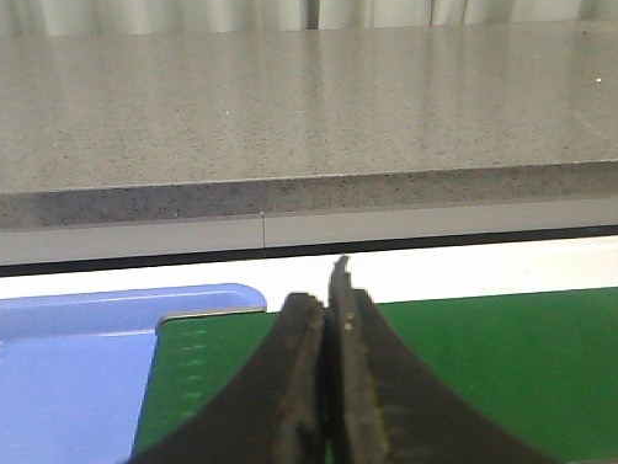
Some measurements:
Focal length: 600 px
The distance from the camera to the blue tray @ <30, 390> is 49.1 cm.
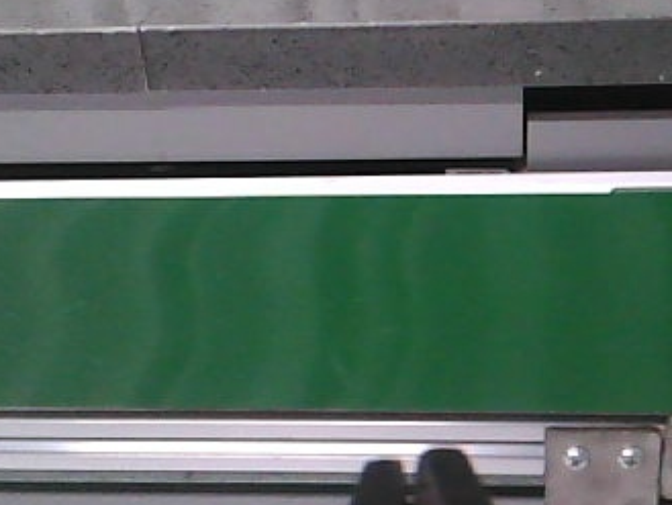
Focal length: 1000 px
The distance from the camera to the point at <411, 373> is 31.2 cm.
